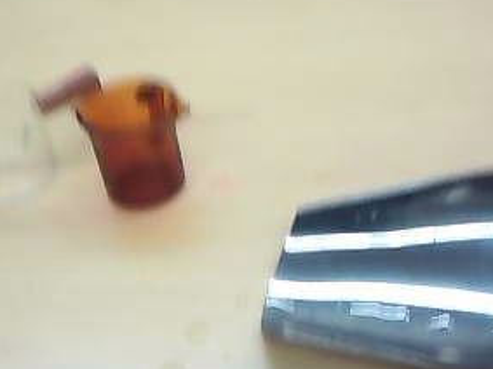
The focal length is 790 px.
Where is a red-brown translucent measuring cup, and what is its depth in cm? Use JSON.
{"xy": [128, 117], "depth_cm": 47.9}
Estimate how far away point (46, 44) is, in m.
0.662
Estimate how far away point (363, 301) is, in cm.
37.6
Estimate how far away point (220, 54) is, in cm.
60.6
